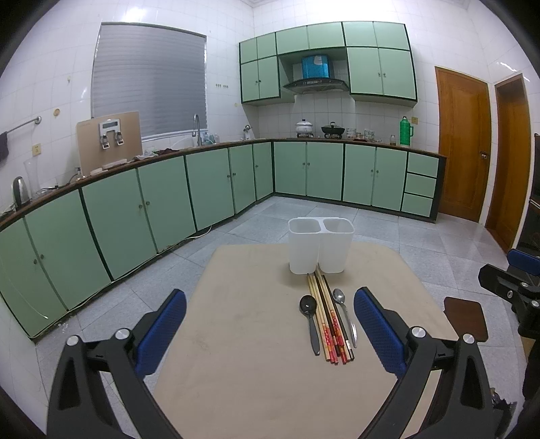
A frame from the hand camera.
Q1. What's the range from the camera to the point at (209, 89) (metres)? Number only.
A1. 2.09

Q2. In terms of distance from the camera, does the point at (300, 296) exceed the point at (135, 187)? Return a boolean.
A2. False

Q3. What's the distance between the point at (305, 297) and the point at (135, 187) (metres)? Number only.
A3. 1.35

Q4. The point at (313, 192) is further than the point at (305, 297) by how much (metres)? Number only.
A4. 2.14

